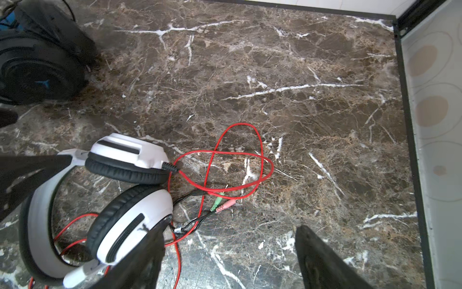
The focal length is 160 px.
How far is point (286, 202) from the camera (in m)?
0.270
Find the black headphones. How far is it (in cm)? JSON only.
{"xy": [47, 50], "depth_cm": 24.3}
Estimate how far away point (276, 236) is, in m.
0.259
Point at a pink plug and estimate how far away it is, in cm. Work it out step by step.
Pixel: (231, 202)
Edge pixels: (216, 211), (235, 199)
Apparent size = sqrt((235 - 216)^2 + (211 - 199)^2) = 22 px
Physical size ≈ 3.6 cm
Depth = focal length * physical size / apparent size = 160 * 3.6 / 22 = 26.2 cm
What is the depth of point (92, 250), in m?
0.176
